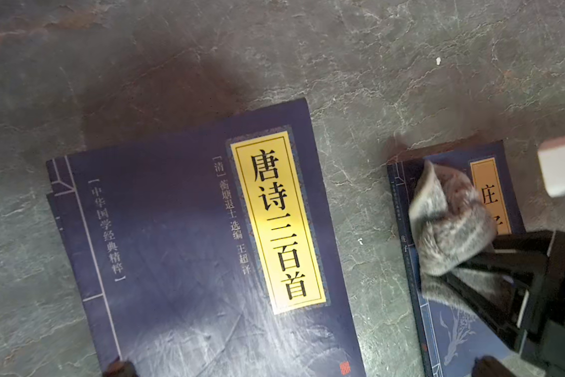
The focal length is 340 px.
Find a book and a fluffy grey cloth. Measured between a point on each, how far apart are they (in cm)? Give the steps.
Book: at (195, 226), depth ≈ 17.5 cm
Fluffy grey cloth: at (452, 223), depth ≈ 24.6 cm
Gap across the image ≈ 16.4 cm
Depth gap = 24.6 - 17.5 = 7.1 cm
Total distance = √(gap across the image² + depth gap²) = √(16.4² + 7.1²) = 17.9 cm
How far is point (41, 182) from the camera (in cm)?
19.6
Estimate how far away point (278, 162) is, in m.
0.171
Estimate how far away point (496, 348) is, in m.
0.314
